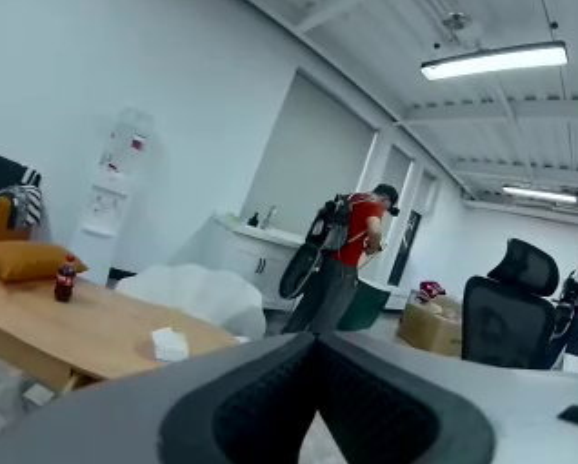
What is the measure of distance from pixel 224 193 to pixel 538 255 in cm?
224.0

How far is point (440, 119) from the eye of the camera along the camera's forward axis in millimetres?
2776

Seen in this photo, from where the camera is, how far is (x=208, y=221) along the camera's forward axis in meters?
2.382

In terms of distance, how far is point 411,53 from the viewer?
216.5 cm

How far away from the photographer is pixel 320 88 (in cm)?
276.1

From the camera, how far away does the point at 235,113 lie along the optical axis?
2284mm

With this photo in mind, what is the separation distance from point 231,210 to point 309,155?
1.061 metres

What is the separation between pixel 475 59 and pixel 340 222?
61.03 inches

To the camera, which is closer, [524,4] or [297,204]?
[524,4]

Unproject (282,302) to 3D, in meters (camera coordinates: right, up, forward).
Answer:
(-0.060, -0.635, 2.443)

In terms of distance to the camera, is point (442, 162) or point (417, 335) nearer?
point (417, 335)

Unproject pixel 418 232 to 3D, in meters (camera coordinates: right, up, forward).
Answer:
(2.210, -0.029, 4.393)

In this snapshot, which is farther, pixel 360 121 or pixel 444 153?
pixel 444 153

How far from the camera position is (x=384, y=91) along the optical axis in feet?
9.579

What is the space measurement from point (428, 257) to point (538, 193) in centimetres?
210.6

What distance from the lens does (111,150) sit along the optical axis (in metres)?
1.625

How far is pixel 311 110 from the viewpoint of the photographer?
277.4 centimetres

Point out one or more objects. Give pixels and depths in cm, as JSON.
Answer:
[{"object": "table", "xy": [77, 330], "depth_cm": 69.1}]
